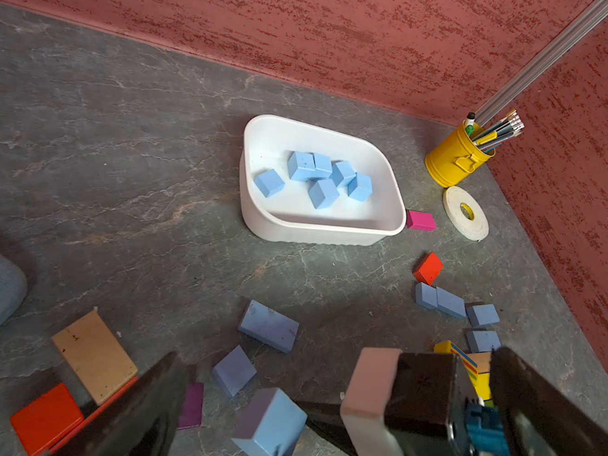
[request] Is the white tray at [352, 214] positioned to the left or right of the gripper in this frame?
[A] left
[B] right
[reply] [B]
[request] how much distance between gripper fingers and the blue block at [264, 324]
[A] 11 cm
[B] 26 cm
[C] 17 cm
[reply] [B]
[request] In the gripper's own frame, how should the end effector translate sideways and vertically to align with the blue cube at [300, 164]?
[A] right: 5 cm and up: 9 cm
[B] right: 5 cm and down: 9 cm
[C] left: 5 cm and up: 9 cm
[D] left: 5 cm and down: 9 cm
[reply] [D]
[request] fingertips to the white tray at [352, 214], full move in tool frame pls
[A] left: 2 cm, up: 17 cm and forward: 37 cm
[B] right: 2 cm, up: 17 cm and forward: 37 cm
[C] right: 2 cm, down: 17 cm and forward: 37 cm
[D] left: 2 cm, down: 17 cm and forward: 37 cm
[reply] [C]
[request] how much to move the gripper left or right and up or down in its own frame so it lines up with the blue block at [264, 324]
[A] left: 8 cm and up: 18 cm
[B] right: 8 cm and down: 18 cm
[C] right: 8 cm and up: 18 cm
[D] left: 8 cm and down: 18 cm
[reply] [D]
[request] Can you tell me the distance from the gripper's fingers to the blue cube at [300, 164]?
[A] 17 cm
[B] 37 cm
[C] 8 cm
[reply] [B]
